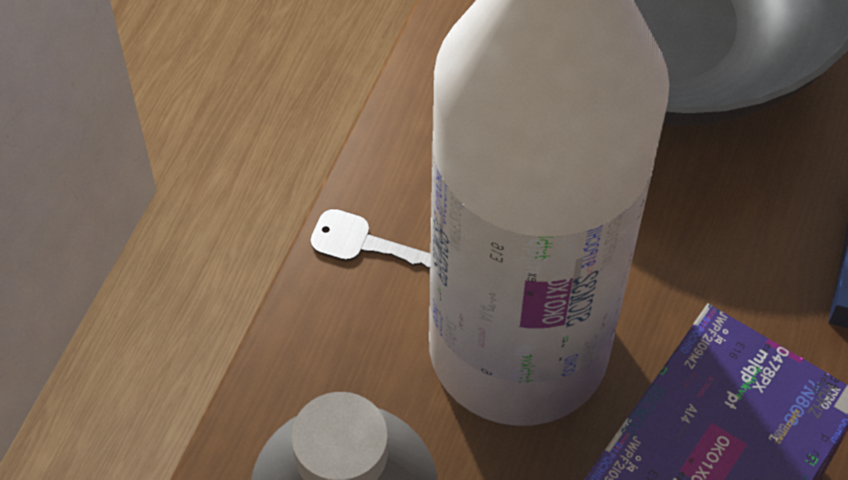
**Question:** Distance from camera to the spot at pixel (17, 431) minus distance to the spot at pixel (480, 152): what is it?
**Answer:** roughly 921 mm

**Question:** what depth is the key at (357, 240) at
**Answer:** roughly 717 mm

**Question:** How far back from the lens is the spot at pixel (586, 302)?
**Answer:** roughly 595 mm

**Question:** Depth estimate for the spot at pixel (345, 443), please.
**Answer:** roughly 517 mm

**Question:** Give me the depth of the spot at pixel (723, 277).
**Answer:** roughly 712 mm

**Question:** For the spot at pixel (775, 102) and the spot at pixel (526, 323), how much farther from the camera is the first?
**Answer:** roughly 102 mm

